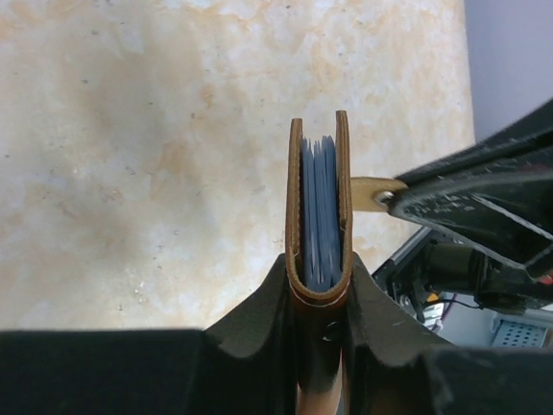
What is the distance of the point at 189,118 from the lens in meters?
0.263

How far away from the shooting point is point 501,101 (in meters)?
0.658

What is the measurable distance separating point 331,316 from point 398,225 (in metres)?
0.394

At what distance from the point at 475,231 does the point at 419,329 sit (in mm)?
132

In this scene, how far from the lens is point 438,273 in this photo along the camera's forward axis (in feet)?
1.596

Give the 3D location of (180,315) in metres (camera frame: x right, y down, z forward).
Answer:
(-0.059, 0.067, 0.265)

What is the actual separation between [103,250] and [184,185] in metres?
0.061

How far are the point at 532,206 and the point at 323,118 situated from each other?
0.695ft

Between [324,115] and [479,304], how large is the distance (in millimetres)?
275

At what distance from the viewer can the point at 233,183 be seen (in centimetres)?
29.1

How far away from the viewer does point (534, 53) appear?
601mm

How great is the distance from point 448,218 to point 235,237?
0.156m

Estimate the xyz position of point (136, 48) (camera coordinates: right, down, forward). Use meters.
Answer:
(-0.076, -0.088, 0.237)

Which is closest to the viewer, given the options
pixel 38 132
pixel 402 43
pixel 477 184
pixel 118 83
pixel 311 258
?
pixel 311 258

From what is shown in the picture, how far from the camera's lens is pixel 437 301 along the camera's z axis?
515mm

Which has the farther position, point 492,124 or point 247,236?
point 492,124

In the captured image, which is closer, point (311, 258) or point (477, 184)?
point (311, 258)

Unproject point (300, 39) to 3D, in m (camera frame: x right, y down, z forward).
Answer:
(0.020, -0.136, 0.335)

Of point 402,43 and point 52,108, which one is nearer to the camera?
point 52,108

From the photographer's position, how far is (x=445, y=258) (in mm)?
482

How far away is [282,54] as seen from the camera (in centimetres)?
32.1

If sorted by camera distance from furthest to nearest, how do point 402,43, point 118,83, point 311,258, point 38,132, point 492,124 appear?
point 492,124 > point 402,43 > point 118,83 > point 38,132 > point 311,258

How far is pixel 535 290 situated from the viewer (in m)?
0.396
